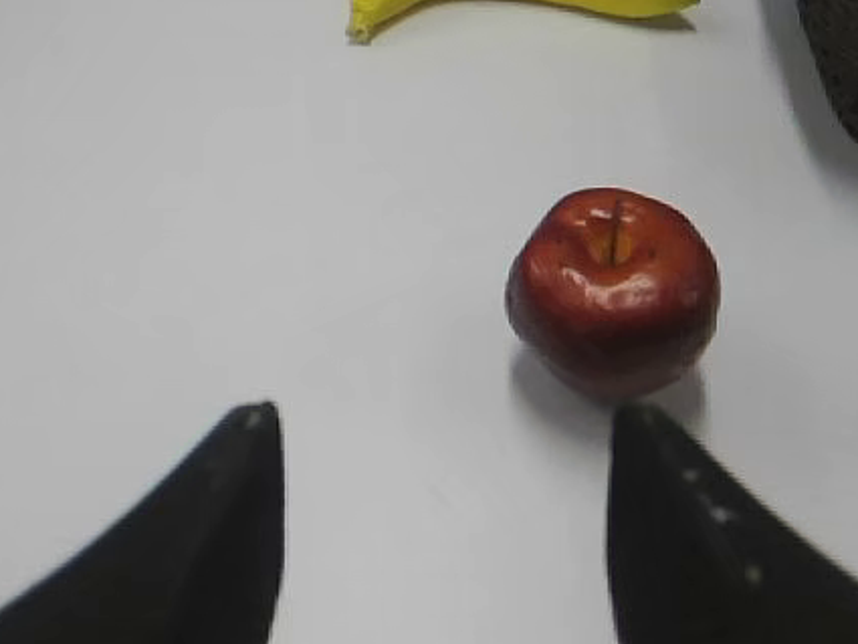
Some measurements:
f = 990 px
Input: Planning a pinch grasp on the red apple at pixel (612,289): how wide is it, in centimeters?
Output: 7.2 cm.
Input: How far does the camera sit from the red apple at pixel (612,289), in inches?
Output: 12.9 in.
